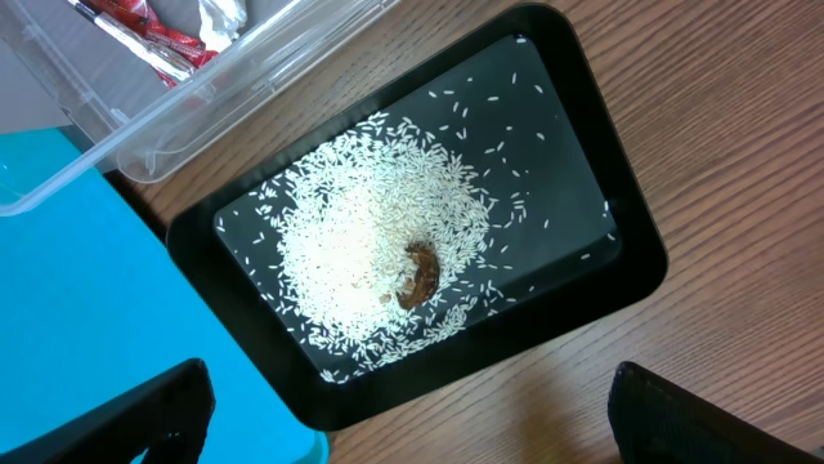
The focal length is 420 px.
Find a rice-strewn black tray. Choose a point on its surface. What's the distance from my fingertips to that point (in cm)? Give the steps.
Where the fingertips would meet: at (407, 384), depth ≈ 9.5 cm
Rice-strewn black tray: at (585, 257), depth ≈ 29.1 cm
Forward = object depth - fingertip depth = 29.1 - 9.5 = 19.6 cm
Right of the fingertips ≈ 12.4 cm
Down from the fingertips ≈ -1.6 cm
Distance = √(forward² + right² + down²) = √(19.6² + 12.4² + (-1.6)²) = 23.2 cm
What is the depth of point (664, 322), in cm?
30.8
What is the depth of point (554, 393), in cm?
33.4
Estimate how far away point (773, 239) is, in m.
0.283
